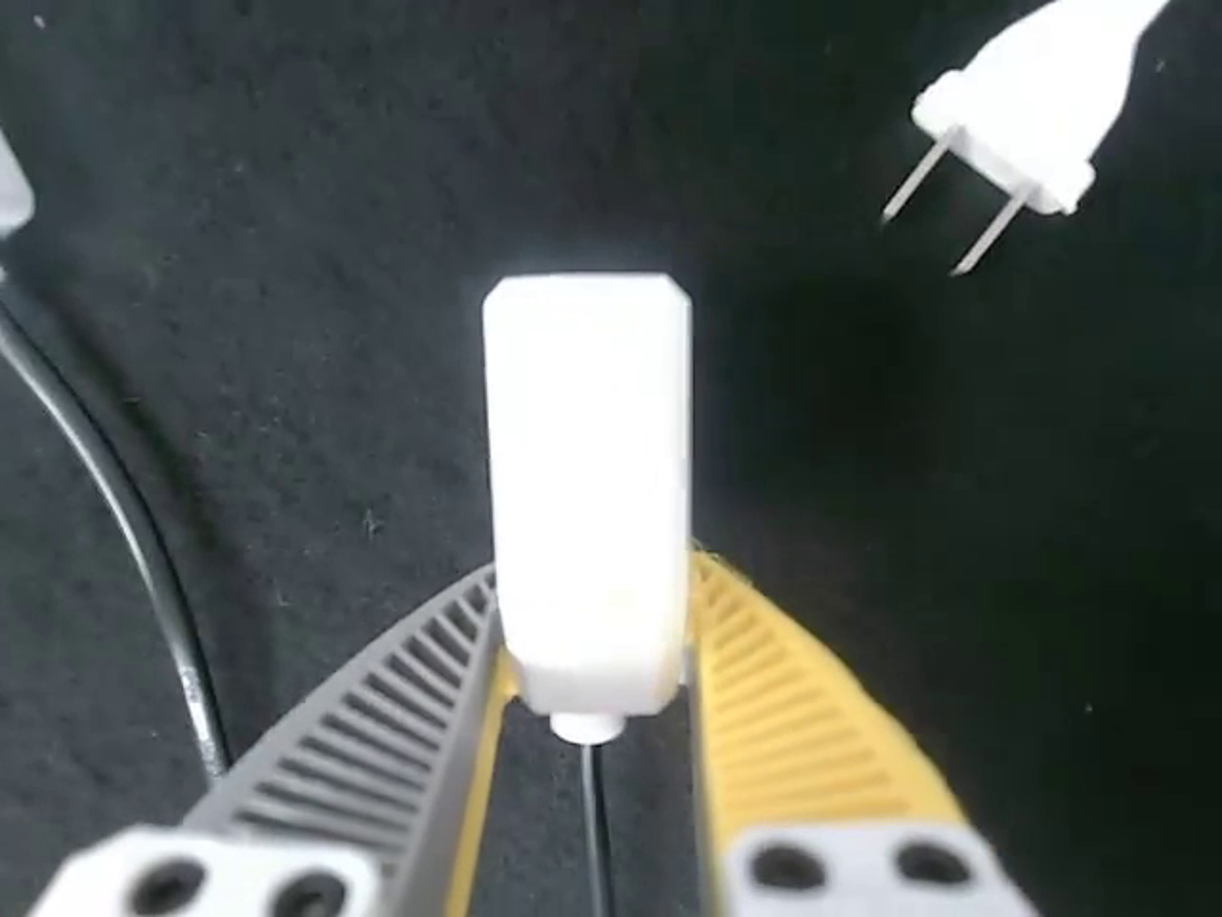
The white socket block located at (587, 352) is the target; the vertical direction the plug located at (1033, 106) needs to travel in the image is down.
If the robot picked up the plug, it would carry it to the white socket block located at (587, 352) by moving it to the left in the frame.
